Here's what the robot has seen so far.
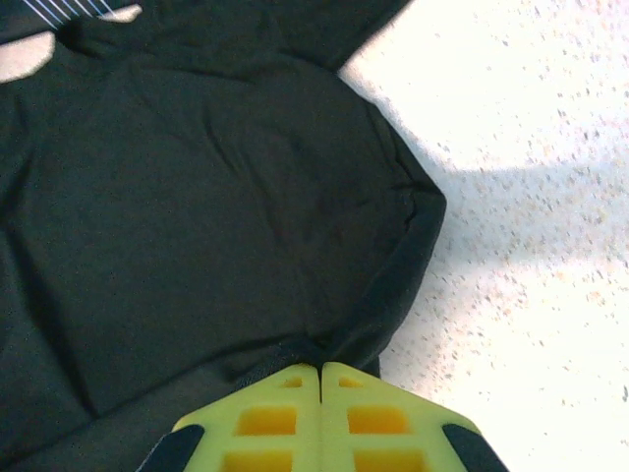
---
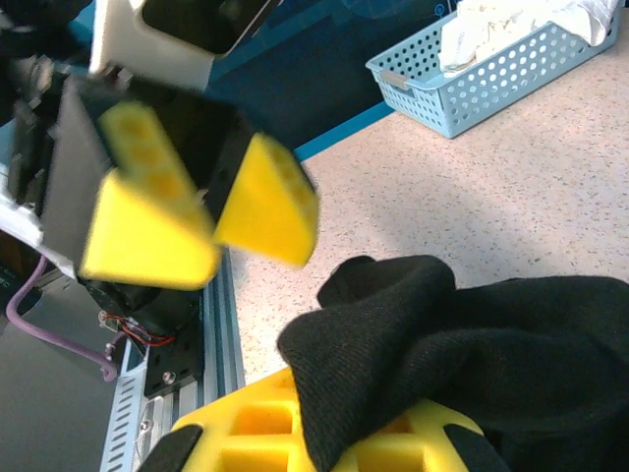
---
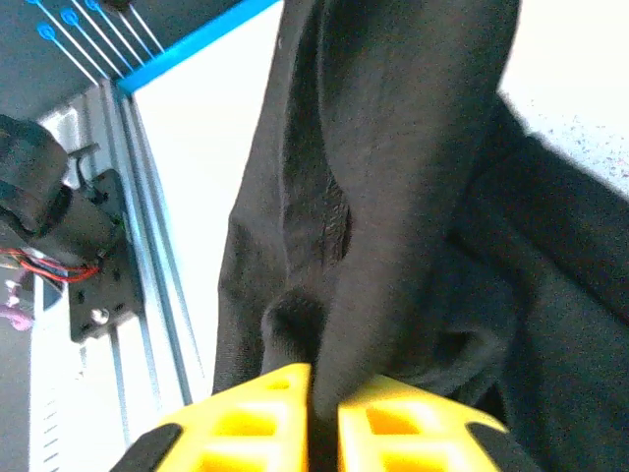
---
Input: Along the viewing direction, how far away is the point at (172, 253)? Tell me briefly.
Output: 35.6 cm or so.
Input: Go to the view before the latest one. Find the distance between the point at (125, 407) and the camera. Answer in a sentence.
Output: I'd say 42.1 cm.
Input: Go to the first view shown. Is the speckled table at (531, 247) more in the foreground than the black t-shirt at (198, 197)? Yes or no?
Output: Yes
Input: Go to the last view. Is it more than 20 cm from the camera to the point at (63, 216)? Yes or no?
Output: Yes
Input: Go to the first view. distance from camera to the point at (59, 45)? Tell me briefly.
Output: About 47.9 cm.
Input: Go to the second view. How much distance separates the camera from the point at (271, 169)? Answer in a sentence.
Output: It's about 17.0 cm away.
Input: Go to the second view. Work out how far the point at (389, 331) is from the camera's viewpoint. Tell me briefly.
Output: 7.3 cm or so.
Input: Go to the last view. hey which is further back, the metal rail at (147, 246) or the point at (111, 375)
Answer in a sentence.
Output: The metal rail at (147, 246) is farther.
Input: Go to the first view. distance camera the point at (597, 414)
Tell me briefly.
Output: Maybe 21.7 cm.
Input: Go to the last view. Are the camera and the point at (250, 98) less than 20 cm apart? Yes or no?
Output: No
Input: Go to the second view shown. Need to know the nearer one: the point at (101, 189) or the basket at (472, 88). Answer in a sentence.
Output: It's the point at (101, 189).
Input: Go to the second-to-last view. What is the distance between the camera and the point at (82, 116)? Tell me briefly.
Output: Close to 11.1 cm.
